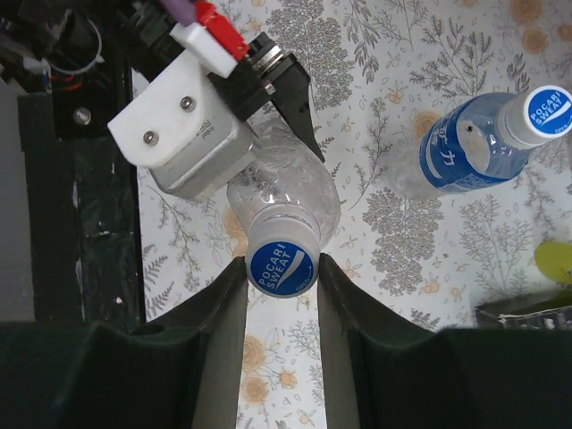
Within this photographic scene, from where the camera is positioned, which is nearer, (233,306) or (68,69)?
(233,306)

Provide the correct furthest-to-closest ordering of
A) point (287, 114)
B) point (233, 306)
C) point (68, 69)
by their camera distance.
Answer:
point (68, 69) → point (287, 114) → point (233, 306)

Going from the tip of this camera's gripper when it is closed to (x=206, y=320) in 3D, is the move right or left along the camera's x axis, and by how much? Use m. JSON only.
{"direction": "left", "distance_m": 0.017}

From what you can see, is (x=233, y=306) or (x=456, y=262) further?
(x=456, y=262)

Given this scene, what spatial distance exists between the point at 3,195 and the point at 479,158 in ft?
1.577

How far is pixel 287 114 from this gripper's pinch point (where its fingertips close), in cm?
10.7

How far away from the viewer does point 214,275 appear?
0.392 m

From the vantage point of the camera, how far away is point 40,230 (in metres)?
0.395

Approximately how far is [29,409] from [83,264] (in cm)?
42.1

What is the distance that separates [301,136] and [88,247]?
0.961 ft

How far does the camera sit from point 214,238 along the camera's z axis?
15.49 inches

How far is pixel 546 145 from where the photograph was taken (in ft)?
1.301

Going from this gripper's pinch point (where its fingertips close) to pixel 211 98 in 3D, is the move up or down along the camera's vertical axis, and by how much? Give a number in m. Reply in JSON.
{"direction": "up", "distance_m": 0.065}

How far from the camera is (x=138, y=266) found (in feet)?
1.303

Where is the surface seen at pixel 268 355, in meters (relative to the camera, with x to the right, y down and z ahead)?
(-0.020, 0.152, 0.389)

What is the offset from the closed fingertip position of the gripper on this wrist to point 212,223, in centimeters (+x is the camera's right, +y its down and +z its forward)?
(-8.2, -1.3, 24.5)

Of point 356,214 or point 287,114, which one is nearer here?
point 287,114

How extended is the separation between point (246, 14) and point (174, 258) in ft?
0.956

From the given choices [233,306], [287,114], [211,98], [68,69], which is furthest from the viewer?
[68,69]

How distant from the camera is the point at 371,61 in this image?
1.313 feet

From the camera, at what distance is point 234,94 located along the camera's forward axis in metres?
0.133

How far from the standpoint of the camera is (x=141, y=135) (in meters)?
0.137

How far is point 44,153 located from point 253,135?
368mm

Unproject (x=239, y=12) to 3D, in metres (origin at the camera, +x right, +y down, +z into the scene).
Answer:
(-0.055, -0.237, 0.402)

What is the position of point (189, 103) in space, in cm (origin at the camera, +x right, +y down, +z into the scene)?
(-3.6, -4.3, 13.1)

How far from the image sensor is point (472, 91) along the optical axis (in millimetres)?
399

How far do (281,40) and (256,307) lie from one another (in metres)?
0.304
